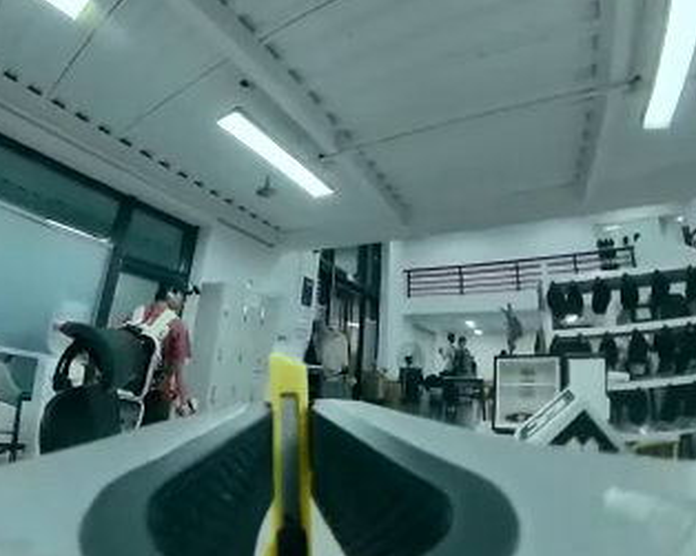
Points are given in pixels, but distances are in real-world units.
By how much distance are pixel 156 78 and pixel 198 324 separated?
244.3cm

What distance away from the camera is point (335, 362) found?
529.3cm

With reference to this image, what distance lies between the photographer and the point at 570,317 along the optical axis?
8.032ft

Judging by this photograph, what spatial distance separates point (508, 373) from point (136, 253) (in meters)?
3.528

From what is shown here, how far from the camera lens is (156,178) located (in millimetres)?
2870

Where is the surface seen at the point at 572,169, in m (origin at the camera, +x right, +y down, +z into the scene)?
(2.159, -0.949, 2.866)

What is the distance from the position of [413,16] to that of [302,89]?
2.815 feet

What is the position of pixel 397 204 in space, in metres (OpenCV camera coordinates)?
(0.546, -0.772, 3.553)

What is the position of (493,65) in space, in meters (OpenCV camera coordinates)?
(0.955, -1.275, 1.804)

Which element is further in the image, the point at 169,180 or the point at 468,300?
the point at 468,300

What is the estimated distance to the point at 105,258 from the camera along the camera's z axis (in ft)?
9.108

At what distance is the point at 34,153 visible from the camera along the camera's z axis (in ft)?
6.830

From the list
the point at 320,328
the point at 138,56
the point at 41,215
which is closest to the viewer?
the point at 138,56

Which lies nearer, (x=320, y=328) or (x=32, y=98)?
(x=32, y=98)

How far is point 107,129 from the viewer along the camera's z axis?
2317 mm

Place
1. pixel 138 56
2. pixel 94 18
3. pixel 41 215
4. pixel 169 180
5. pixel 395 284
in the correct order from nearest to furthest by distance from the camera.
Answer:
pixel 94 18 → pixel 138 56 → pixel 41 215 → pixel 169 180 → pixel 395 284

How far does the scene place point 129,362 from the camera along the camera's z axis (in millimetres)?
719

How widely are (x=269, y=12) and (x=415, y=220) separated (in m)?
2.764

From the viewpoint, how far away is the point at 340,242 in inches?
163.93

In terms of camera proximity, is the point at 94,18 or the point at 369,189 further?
the point at 369,189

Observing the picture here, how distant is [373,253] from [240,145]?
3286mm

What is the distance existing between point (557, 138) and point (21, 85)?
4439 millimetres

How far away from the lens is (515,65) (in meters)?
1.787
